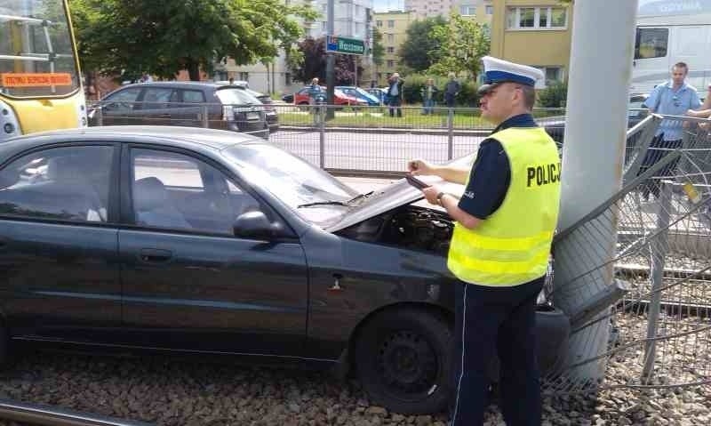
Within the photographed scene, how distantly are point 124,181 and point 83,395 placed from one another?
130cm

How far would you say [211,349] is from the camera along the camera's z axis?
13.4 ft

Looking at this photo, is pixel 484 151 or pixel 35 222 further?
pixel 35 222

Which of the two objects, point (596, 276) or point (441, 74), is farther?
point (441, 74)

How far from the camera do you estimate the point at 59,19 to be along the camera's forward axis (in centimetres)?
1039

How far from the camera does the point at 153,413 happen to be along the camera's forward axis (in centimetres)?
402

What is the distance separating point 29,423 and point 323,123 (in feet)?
30.4

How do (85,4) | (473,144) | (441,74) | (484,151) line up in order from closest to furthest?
(484,151) < (473,144) < (85,4) < (441,74)

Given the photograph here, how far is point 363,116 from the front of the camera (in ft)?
40.2

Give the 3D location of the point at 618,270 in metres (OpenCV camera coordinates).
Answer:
(1.57, 0.35, 4.24)

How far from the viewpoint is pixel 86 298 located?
412cm

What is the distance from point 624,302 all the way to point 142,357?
2.84m

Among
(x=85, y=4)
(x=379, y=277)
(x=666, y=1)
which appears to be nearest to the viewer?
(x=379, y=277)

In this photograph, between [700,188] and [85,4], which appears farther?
[85,4]

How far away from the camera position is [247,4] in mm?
27125

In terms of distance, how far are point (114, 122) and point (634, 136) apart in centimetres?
1087

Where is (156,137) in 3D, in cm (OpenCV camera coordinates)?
(-120, -46, 428)

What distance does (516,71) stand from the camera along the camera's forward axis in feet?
9.98

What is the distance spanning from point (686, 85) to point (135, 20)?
21.2m

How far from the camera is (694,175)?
403cm

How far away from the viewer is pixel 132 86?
16250 millimetres

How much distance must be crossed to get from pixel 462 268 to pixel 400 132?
29.5 ft

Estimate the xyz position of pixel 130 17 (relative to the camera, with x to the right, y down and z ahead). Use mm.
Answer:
(-8105, -7034, 25500)
